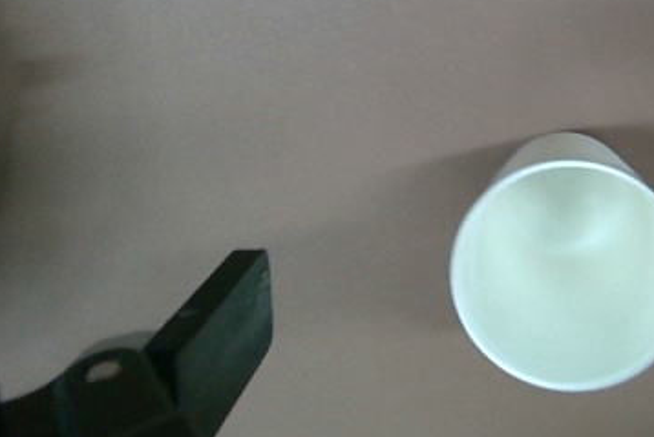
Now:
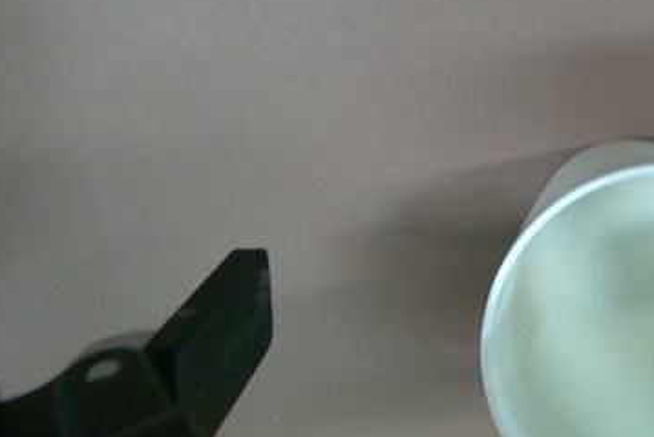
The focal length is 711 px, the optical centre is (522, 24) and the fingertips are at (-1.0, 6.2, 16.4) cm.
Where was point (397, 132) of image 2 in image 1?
[394, 129]
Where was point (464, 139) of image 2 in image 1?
[444, 132]
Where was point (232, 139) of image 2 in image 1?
[274, 139]
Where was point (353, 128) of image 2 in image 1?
[361, 127]
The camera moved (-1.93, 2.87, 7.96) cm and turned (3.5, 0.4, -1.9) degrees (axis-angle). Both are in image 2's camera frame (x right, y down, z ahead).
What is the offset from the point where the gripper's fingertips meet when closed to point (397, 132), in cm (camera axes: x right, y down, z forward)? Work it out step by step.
Same point in image 1: (394, 129)
Lens distortion: small
With the camera's turn undone = (394, 129) rotated by (-3.5, -0.4, 1.9) degrees = (383, 170)
Shift in y = 170 - 132 = 38 px
Pixels from centre = 170 - 24 = 146 px
Depth = (focal length × move down - pixels from centre × move ahead) / shift = (711 × 2.87 - 146 × 7.96) / 38 = (2040.57 - 1162.16) / 38 = 878.41 / 38 = 23.1 cm
Right of the camera = (x - centre x) × depth / focal length = (397 - 522) × 23.1 / 711 = -4.1 cm
Down from the camera = (y - centre y) × depth / focal length = (132 - 24) × 23.1 / 711 = 3.5 cm
Offset = (right, down, depth) - fingertips = (-4.1, 3.5, 23.1) - (-1.0, 6.2, 16.4) = (-3.1, -2.7, 6.7) cm
Between the fingers? no
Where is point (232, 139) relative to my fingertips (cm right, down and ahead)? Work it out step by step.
Same point in image 1: (274, 139)
Lens distortion: small
With the camera's turn undone = (274, 139) rotated by (-3.5, -0.4, 1.9) degrees = (261, 176)
Shift in y = 176 - 139 = 37 px
Pixels from centre = 176 - 24 = 152 px
Depth = (focal length × move down - pixels from centre × move ahead) / shift = (711 × 2.87 - 152 × 7.96) / 37 = (2040.57 - 1209.92) / 37 = 830.65 / 37 = 22.4 cm
Right of the camera = (x - centre x) × depth / focal length = (232 - 522) × 22.4 / 711 = -9.1 cm
Down from the camera = (y - centre y) × depth / focal length = (139 - 24) × 22.4 / 711 = 3.6 cm
Offset = (right, down, depth) - fingertips = (-9.1, 3.6, 22.4) - (-1.0, 6.2, 16.4) = (-8.1, -2.6, 6.0) cm
Between the fingers? no
